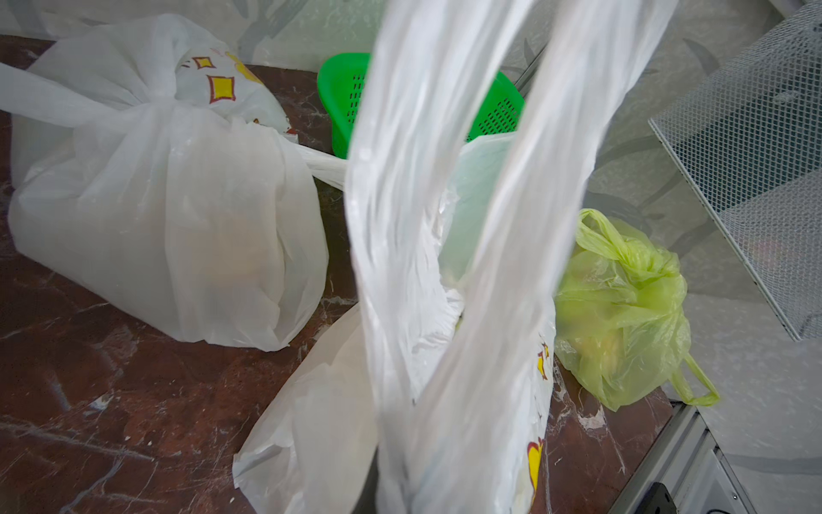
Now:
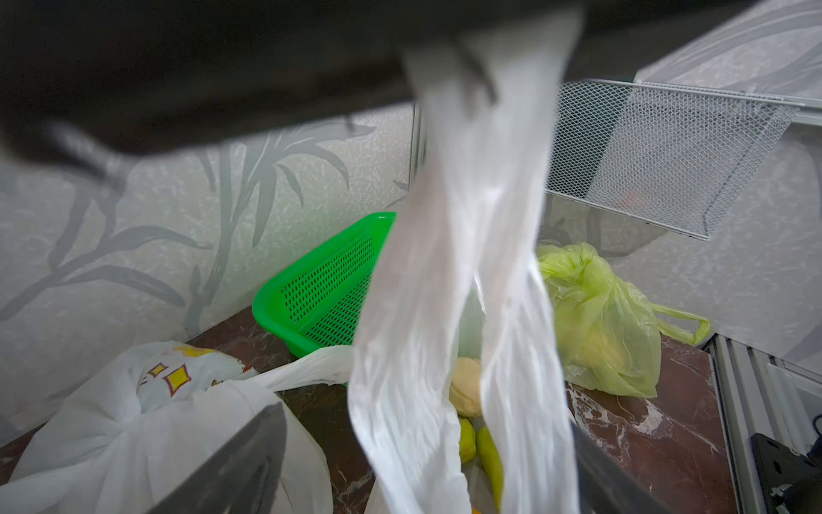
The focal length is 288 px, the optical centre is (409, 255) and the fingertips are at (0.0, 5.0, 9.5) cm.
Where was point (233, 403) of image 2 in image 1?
[271, 156]
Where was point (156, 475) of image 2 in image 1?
[174, 172]
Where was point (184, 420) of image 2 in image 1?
[217, 137]
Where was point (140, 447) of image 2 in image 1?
[165, 131]
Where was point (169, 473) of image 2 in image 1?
[188, 181]
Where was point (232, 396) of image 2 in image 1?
[272, 148]
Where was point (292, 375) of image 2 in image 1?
[332, 170]
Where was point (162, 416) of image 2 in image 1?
[196, 116]
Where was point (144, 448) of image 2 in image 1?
[169, 135]
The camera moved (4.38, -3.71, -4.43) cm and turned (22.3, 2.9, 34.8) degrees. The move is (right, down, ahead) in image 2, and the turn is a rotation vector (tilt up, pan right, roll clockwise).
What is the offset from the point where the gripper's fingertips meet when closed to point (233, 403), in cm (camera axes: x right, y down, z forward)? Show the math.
Match in image 1: (271, 156)
Lens distortion: small, but non-square pixels can throw off triangulation
Depth: about 25.9 cm
Right of the camera: about -15.8 cm
Down from the camera: about 12.4 cm
Offset = (right, down, depth) - fingertips = (-15.8, 12.4, 25.9) - (0.0, 5.0, 9.5) = (-15.8, 7.4, 16.4) cm
Between the fingers? no
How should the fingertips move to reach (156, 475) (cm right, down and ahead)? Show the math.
Match in image 1: (174, 172)
Lens distortion: small, but non-square pixels can throw off triangulation
Depth: about 21.8 cm
Right of the camera: about -19.2 cm
Down from the camera: about 15.6 cm
Offset = (right, down, depth) - fingertips = (-19.2, 15.6, 21.8) - (0.0, 5.0, 9.5) = (-19.2, 10.6, 12.3) cm
Between the fingers? no
